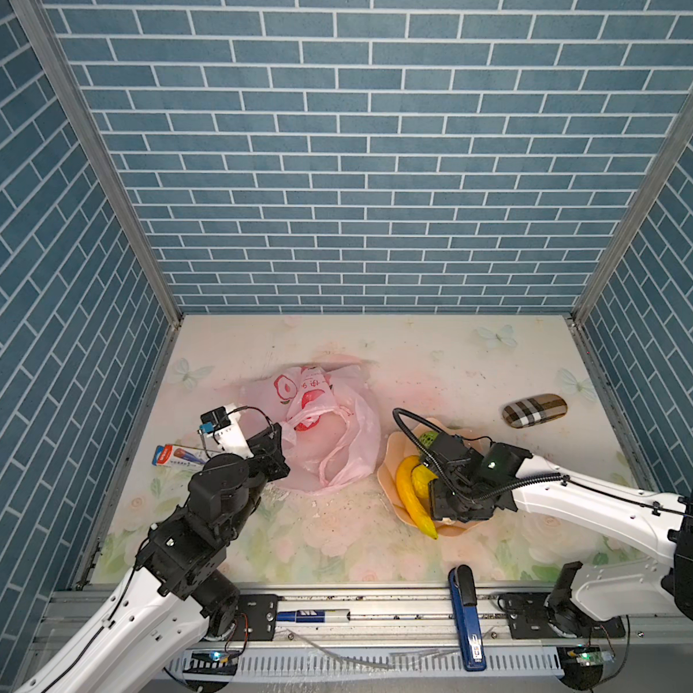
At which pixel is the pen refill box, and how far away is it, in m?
(162, 454), 0.941 m
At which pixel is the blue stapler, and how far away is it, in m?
(462, 577), 0.764 m
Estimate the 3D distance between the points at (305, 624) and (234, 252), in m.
0.851
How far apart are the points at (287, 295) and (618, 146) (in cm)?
86.6
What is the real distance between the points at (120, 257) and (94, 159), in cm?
21.6
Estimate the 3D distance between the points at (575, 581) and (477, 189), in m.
0.794
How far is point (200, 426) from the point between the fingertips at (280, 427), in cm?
15.9
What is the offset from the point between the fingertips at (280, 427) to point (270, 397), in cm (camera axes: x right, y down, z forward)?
-5.5, -3.4, 17.6
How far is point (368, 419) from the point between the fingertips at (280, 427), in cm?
20.3
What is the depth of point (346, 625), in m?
0.749
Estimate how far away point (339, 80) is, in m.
0.800
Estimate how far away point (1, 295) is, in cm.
66.4
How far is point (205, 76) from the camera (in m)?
0.798
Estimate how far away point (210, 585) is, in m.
0.663
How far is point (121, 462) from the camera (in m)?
0.993
